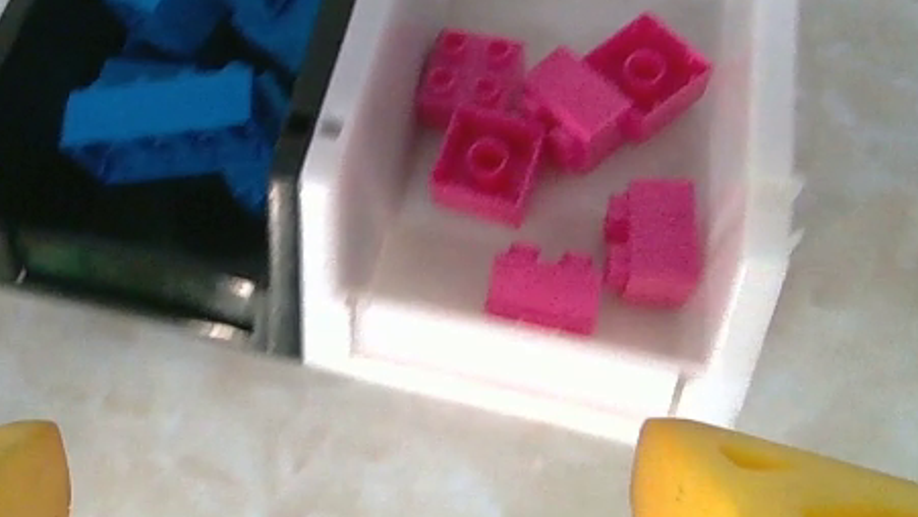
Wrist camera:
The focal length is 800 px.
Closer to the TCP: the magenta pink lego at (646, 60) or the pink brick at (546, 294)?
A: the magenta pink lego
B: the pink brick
B
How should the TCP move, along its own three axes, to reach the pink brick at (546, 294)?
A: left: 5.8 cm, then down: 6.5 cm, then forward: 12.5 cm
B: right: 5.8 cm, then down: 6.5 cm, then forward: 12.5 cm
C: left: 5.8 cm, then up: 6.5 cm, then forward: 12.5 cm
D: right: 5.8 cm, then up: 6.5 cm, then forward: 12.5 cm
B
